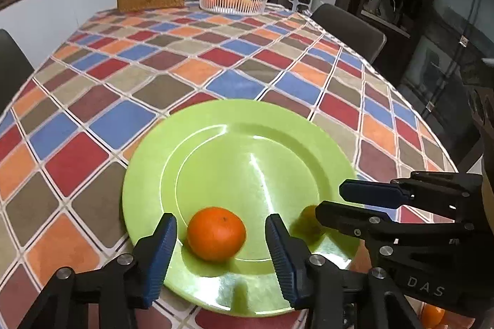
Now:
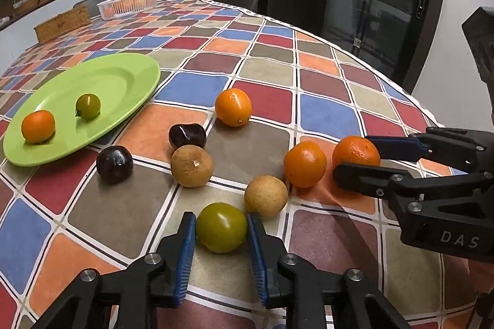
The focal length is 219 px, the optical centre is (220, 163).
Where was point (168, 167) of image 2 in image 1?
hidden
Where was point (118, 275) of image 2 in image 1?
on the gripper
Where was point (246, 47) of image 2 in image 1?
[394, 142]
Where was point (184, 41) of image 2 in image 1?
[338, 106]
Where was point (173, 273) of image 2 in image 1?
on the gripper
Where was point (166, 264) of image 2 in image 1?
on the gripper
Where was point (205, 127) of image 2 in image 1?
hidden
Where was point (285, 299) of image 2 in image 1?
on the gripper
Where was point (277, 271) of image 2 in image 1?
on the gripper
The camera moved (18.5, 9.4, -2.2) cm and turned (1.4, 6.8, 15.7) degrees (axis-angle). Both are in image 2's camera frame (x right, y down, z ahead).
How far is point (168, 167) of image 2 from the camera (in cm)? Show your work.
Same point in image 1: hidden, so can't triangulate
Depth by eye: about 16.1 cm
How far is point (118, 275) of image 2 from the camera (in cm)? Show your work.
Same point in image 1: it moves with the camera, so can't triangulate
Depth by eye: about 7.1 cm
